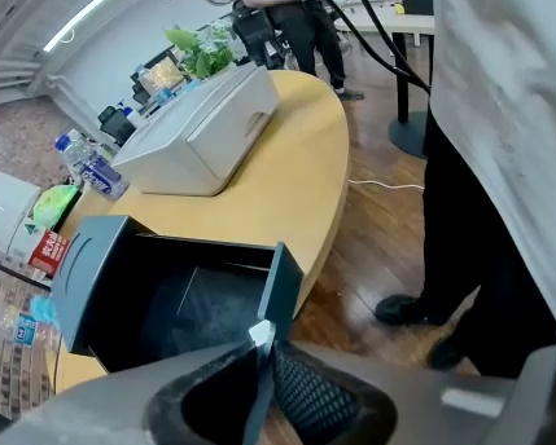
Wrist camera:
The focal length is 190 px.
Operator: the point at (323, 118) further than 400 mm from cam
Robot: no
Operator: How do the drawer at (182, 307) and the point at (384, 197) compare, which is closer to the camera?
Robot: the drawer at (182, 307)
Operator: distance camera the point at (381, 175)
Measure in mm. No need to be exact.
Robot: 1147 mm
